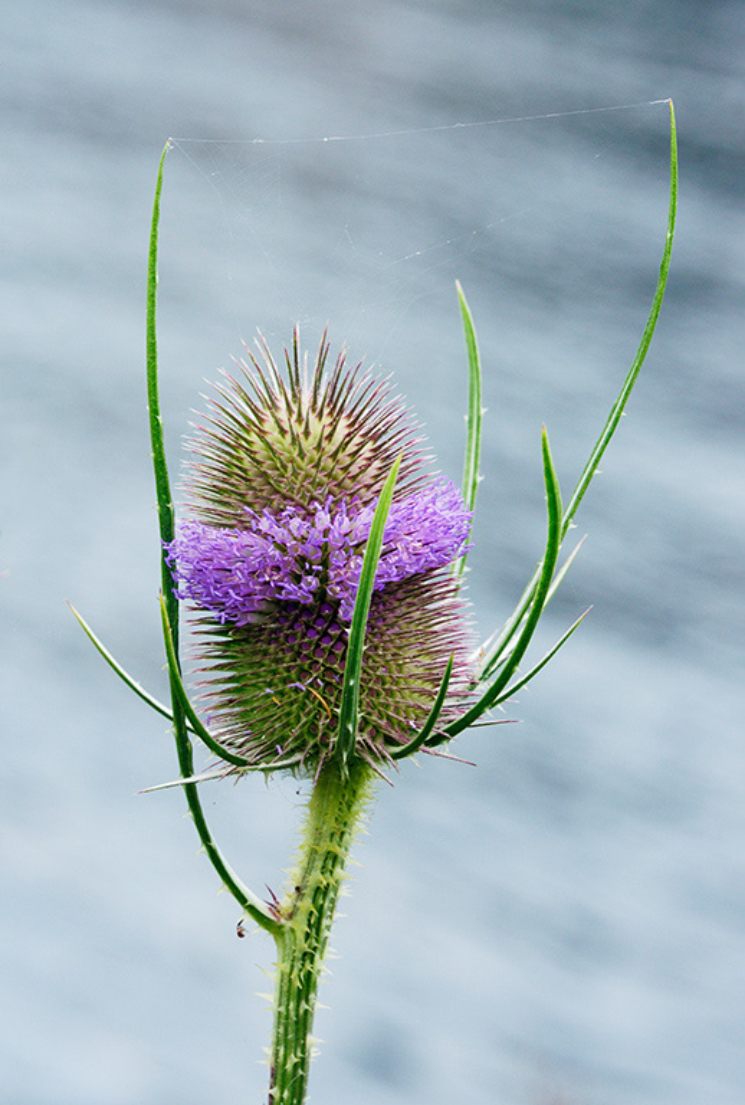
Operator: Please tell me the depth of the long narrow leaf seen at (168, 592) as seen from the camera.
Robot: 22.4 centimetres
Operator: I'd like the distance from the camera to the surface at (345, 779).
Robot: 25.0 centimetres
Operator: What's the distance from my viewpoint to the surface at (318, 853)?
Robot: 25.1 centimetres
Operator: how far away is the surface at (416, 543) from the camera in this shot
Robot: 24.9 centimetres
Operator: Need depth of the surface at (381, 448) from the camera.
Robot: 26.0 centimetres
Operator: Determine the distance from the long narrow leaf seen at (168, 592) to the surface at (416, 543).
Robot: 4.6 centimetres
